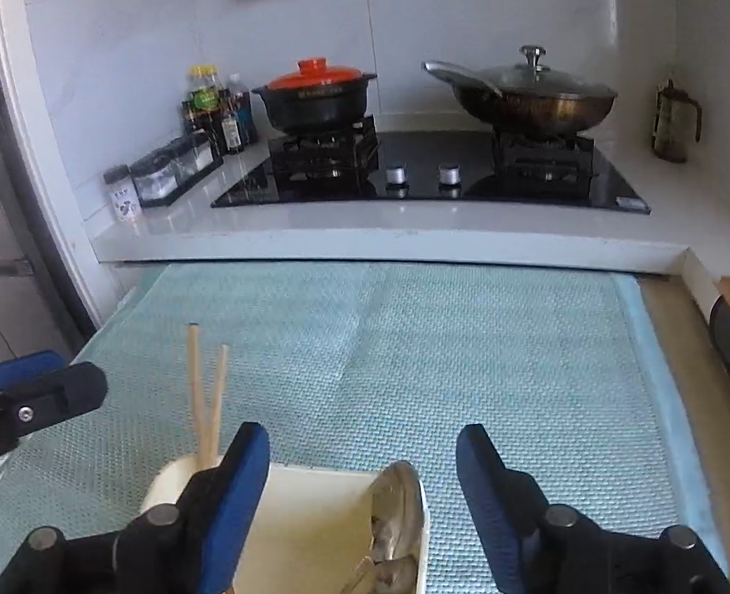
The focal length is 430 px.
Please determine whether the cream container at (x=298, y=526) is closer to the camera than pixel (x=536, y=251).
Yes.

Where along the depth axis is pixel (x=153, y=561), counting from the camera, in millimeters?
59 mm.

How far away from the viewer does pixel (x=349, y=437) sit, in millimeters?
395 mm.

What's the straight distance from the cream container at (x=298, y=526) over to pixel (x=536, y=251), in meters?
0.470 m.

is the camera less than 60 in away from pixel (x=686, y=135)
Yes.

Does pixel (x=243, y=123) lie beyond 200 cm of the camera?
No.

